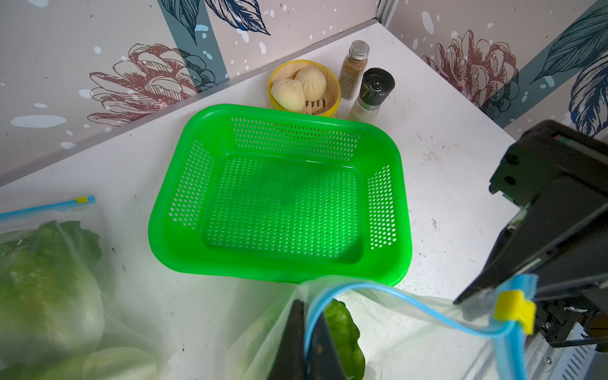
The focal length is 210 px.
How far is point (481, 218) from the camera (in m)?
0.45
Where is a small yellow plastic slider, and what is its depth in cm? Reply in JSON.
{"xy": [516, 309], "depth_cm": 9.2}
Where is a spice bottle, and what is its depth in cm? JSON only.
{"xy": [355, 61], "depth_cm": 46.7}
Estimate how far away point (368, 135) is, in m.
0.40
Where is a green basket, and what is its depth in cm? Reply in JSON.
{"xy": [281, 202], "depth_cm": 42.3}
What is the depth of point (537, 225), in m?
0.11
